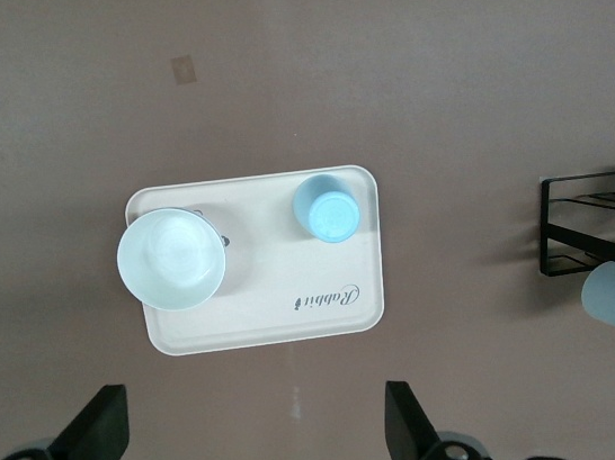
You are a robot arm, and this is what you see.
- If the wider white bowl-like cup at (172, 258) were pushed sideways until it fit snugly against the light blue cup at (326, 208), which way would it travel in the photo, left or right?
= right
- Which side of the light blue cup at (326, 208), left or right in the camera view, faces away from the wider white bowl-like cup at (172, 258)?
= right
